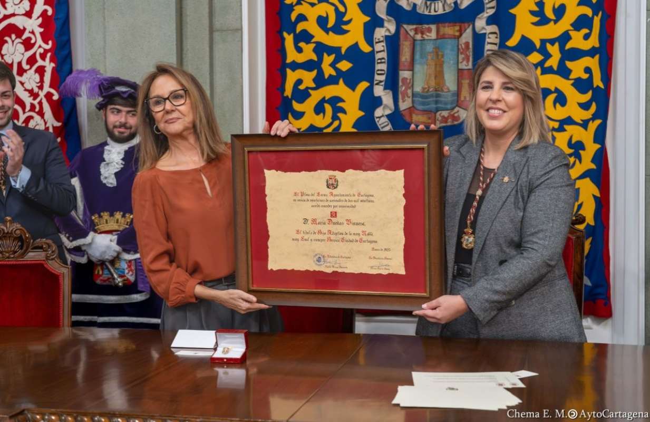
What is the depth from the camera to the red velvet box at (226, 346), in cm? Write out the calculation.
Opposite edges: (211, 355), (246, 355)
Actual size across the line of sight ≈ 10.3 cm
Size in the image = 246 - 211 = 35 px
Focal length ≈ 690 px
Distance from the camera = focal length * actual size / size in the image = 690 * 10.3 / 35 = 203.1 cm
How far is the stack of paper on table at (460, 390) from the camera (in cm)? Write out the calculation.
Opposite edges: (397, 388), (524, 387)
Actual size across the line of sight ≈ 30.4 cm
Size in the image = sqrt((524 - 397)^2 + (388 - 387)^2) = 127 px
Distance from the camera = focal length * actual size / size in the image = 690 * 30.4 / 127 = 165.2 cm
